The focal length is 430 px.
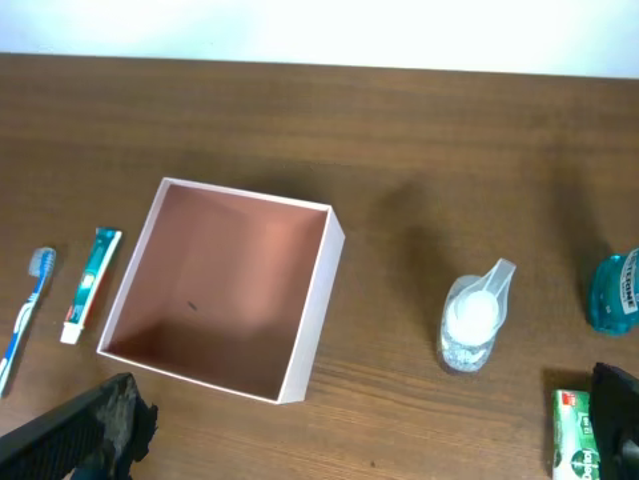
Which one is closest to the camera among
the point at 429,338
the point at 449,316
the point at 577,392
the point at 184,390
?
the point at 449,316

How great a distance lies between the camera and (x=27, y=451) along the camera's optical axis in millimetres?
65

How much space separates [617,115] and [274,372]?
503mm

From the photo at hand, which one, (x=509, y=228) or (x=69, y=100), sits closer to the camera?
(x=509, y=228)

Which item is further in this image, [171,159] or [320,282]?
[171,159]

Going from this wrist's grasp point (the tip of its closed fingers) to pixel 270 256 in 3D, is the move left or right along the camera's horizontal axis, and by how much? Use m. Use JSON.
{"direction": "left", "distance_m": 0.063}

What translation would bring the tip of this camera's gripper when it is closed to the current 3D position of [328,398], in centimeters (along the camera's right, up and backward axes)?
(0.4, -13.3, -36.6)

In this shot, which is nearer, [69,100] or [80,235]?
[80,235]

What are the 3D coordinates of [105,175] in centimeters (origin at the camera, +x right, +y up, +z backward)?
(-29.3, 8.9, -61.4)

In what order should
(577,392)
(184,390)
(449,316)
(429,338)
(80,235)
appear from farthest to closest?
(80,235), (184,390), (429,338), (577,392), (449,316)

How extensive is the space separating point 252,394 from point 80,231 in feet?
1.140

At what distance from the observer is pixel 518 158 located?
501mm

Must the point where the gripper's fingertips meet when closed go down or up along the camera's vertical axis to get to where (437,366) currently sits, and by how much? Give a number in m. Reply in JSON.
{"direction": "down", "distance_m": 0.098}

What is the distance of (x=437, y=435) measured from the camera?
1.400ft

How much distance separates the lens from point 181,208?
0.509 m

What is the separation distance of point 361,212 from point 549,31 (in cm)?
29.5

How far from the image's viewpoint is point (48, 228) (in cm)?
60.4

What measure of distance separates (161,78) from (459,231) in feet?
1.589

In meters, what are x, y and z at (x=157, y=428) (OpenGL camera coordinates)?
(-0.177, -0.208, -0.487)

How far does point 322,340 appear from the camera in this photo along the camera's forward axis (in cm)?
48.0

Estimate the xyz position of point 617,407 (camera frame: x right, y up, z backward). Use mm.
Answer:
(56, -31, -77)

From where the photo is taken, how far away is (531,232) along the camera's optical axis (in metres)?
0.470

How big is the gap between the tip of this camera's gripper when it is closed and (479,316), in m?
0.234

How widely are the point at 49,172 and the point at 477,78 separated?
605mm

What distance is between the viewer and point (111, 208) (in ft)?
1.948

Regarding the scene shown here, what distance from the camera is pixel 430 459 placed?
421 mm

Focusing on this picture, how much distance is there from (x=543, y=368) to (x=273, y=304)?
297 mm
